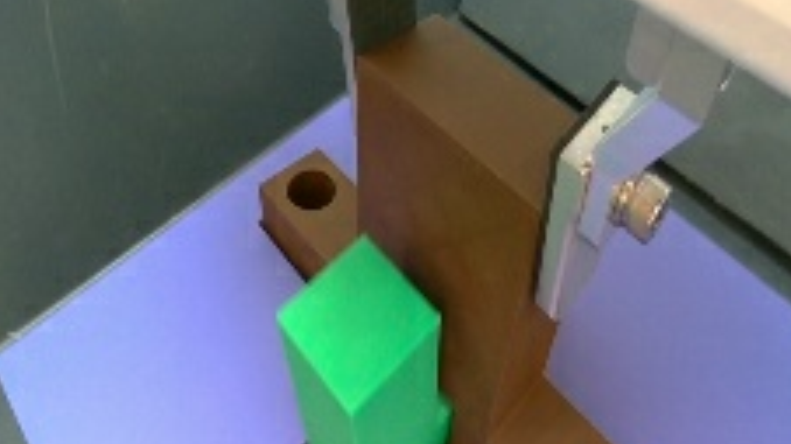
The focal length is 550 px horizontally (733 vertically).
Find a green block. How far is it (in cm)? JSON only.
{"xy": [362, 344], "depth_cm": 13.4}
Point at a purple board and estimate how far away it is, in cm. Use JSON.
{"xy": [155, 407], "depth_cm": 18.4}
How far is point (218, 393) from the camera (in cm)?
18.8
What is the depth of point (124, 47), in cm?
25.6
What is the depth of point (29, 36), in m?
0.231
